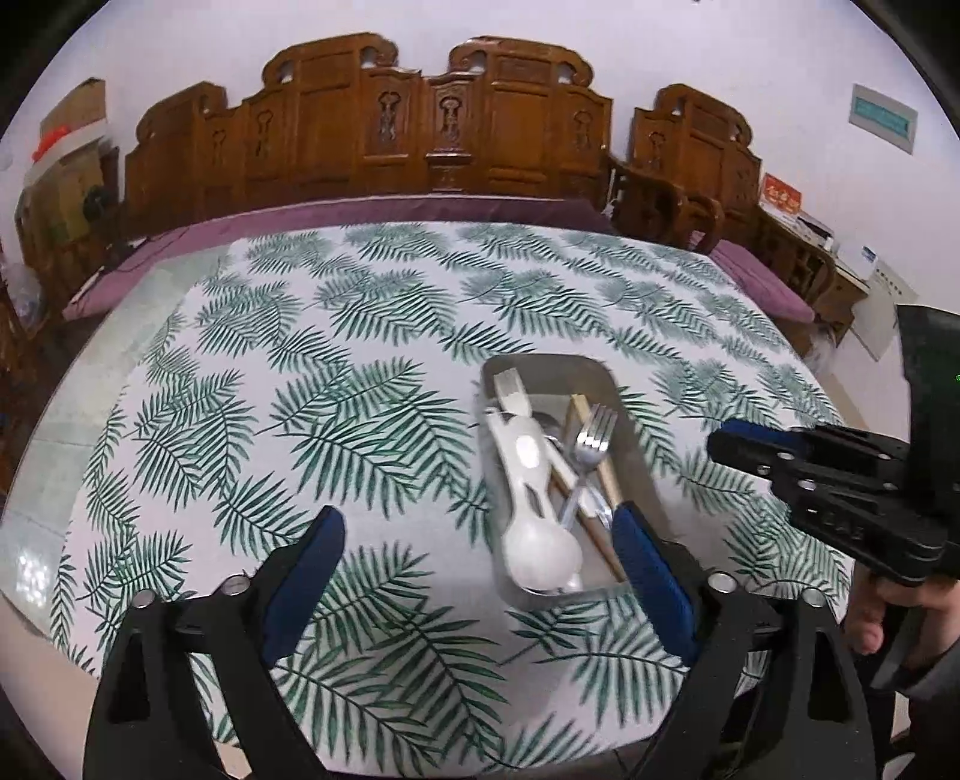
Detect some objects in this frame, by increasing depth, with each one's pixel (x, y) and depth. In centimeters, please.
- white plastic spoon: [539, 555]; 23.4 cm
- wooden chopstick: [599, 534]; 27.2 cm
- metal fork: [590, 447]; 31.5 cm
- white plastic fork: [510, 390]; 33.3 cm
- metal spoon: [552, 430]; 33.9 cm
- gray plastic tray: [549, 381]; 35.7 cm
- wooden armchair: [646, 206]; 88.9 cm
- purple seat cushion: [757, 281]; 91.8 cm
- wooden armchair: [691, 140]; 102.8 cm
- purple seat cushion: [369, 203]; 105.6 cm

